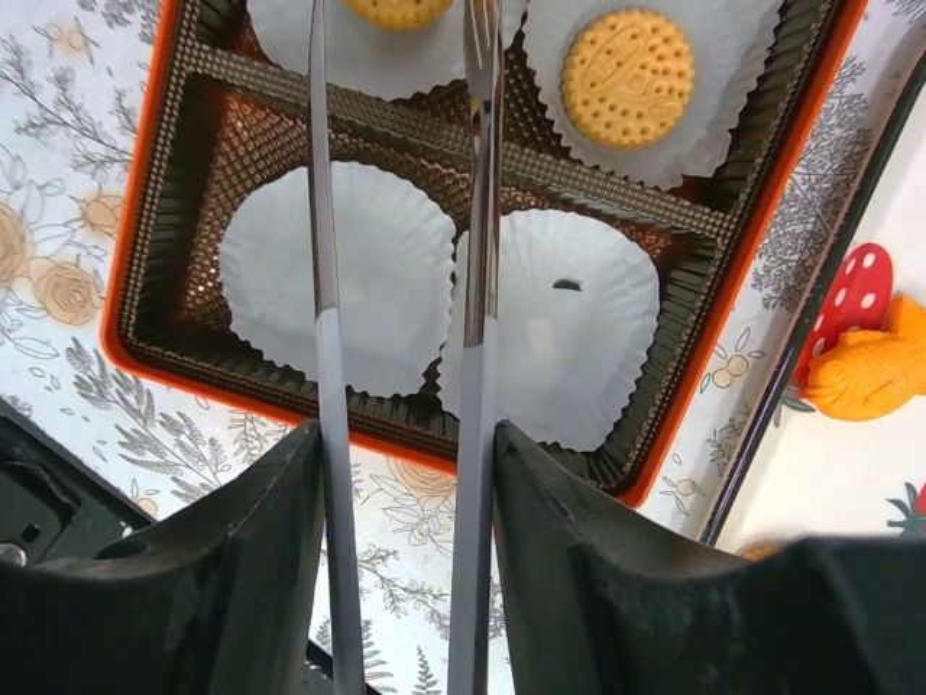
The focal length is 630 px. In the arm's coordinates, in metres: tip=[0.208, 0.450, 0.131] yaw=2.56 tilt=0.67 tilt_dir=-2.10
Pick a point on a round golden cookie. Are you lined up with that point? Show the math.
Round golden cookie: at (628, 71)
Where the gripper would land if it went straight down: (422, 343)
Gap right in the image ≈ 0.075 m
Gap up in the image ≈ 0.102 m
Image right, in the arm's axes = (cos(yaw), sin(yaw)) = (cos(2.56), sin(2.56)) = (-0.836, 0.549)
Image up, in the arm's axes = (-sin(yaw), cos(yaw)) = (-0.549, -0.836)
Move = gap right × image right + gap up × image up = 0.075 × (-0.836, 0.549) + 0.102 × (-0.549, -0.836) = (-0.119, -0.044) m
New position = tip + move = (0.208, 0.450) + (-0.119, -0.044) = (0.089, 0.406) m
Length of the move = √((-0.119)² + (-0.044)²) = 0.127 m
Lined up (within 0.02 m)? 0.127 ≥ 0.02, so no
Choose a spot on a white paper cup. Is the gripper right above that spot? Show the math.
White paper cup: at (394, 228)
Where the gripper would land if it went straight down: (422, 343)
Gap right in the image ≈ -0.011 m
Gap up in the image ≈ 0.047 m
Image right, in the arm's axes = (cos(yaw), sin(yaw)) = (cos(2.56), sin(2.56)) = (-0.836, 0.549)
Image up, in the arm's axes = (-sin(yaw), cos(yaw)) = (-0.549, -0.836)
Move = gap right × image right + gap up × image up = -0.011 × (-0.836, 0.549) + 0.047 × (-0.549, -0.836) = (-0.017, -0.045) m
New position = tip + move = (0.208, 0.450) + (-0.017, -0.045) = (0.191, 0.405) m
Length of the move = √((-0.017)² + (-0.045)²) = 0.048 m
Lined up (within 0.02 m)? 0.048 ≥ 0.02, so no
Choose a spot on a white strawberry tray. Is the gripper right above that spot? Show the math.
White strawberry tray: at (909, 474)
Where the gripper would land if it went straight down: (422, 343)
Gap right in the image ≈ 0.213 m
Gap up in the image ≈ -0.059 m
Image right, in the arm's axes = (cos(yaw), sin(yaw)) = (cos(2.56), sin(2.56)) = (-0.836, 0.549)
Image up, in the arm's axes = (-sin(yaw), cos(yaw)) = (-0.549, -0.836)
Move = gap right × image right + gap up × image up = 0.213 × (-0.836, 0.549) + (-0.059) × (-0.549, -0.836) = (-0.146, 0.166) m
New position = tip + move = (0.208, 0.450) + (-0.146, 0.166) = (0.062, 0.616) m
Length of the move = √((-0.146)² + 0.166²) = 0.221 m
Lined up (within 0.02 m)? 0.221 ≥ 0.02, so no
